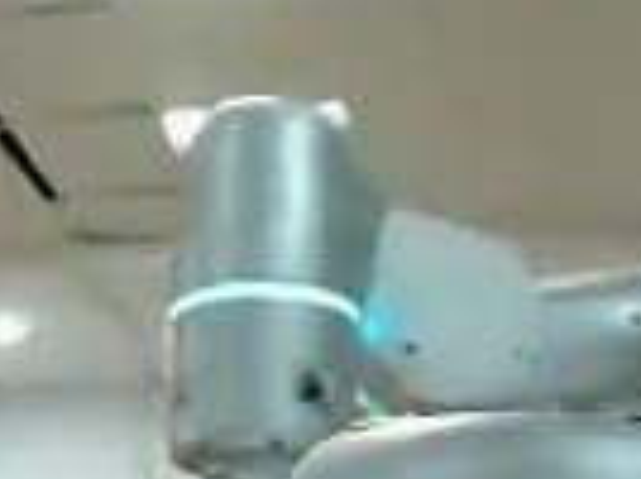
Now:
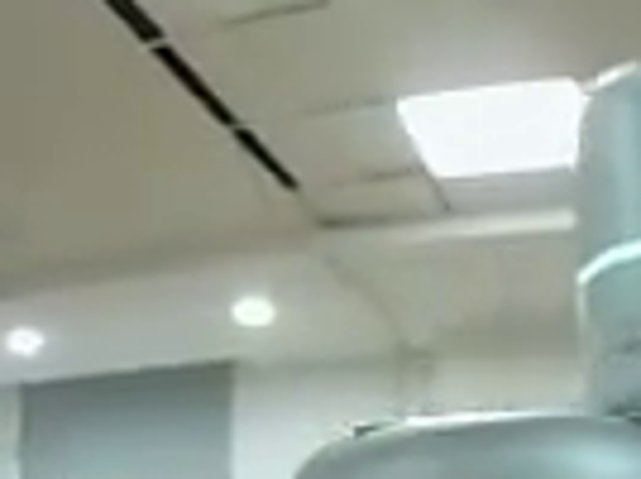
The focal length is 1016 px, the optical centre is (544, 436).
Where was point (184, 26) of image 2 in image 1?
out of view
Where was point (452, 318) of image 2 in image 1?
hidden
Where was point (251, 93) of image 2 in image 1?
[18, 93]
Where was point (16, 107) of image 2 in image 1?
out of view
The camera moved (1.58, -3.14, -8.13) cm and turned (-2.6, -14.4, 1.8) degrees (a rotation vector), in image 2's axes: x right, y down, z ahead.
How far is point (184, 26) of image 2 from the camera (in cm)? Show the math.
Same point in image 1: out of view, so can't triangulate
Estimated depth ~ 261.7 cm
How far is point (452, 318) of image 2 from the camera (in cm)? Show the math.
Same point in image 1: hidden, so can't triangulate
Estimated depth ~ 514.3 cm
